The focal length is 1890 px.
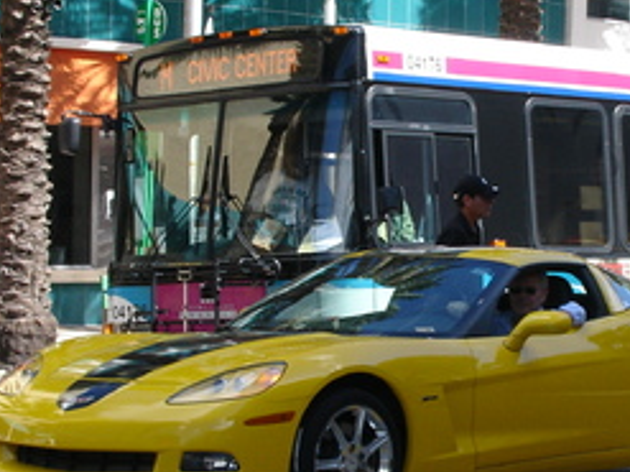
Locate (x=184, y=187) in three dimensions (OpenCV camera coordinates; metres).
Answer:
(-1.00, -0.37, 14.71)

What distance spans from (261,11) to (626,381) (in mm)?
18478

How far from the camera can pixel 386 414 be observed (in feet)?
30.1

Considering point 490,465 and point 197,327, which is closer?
point 490,465

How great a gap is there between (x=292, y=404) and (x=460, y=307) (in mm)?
1545

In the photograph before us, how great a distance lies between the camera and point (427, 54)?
47.4 ft

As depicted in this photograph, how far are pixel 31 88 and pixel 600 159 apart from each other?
21.4 ft

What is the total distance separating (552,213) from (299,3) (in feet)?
44.5

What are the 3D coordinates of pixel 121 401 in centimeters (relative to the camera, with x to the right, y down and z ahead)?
(-89, 77, 883)

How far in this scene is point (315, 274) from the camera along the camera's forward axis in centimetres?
1065

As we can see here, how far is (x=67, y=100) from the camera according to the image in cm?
2572

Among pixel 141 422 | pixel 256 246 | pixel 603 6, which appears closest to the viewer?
pixel 141 422

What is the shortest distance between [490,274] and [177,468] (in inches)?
95.9

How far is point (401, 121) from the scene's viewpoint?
1419 centimetres

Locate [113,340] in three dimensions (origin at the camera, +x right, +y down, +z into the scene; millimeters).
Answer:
(-1042, 542, 9900)

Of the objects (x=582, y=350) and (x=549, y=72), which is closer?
(x=582, y=350)

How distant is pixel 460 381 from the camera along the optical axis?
9.50 m

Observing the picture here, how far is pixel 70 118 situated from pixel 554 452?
698 centimetres

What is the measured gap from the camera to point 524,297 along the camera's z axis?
10302 millimetres

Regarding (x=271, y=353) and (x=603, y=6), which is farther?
(x=603, y=6)

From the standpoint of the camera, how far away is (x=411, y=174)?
46.6 ft

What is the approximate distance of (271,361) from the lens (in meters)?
8.96

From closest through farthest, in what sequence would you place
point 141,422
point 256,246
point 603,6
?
point 141,422
point 256,246
point 603,6
